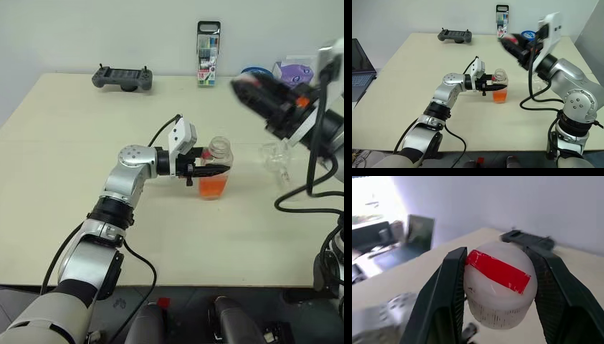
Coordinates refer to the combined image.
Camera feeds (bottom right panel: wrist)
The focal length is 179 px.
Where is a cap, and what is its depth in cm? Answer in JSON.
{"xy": [499, 283], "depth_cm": 7.4}
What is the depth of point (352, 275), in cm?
99.4
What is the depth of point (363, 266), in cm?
107.5
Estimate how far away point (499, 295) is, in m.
0.073
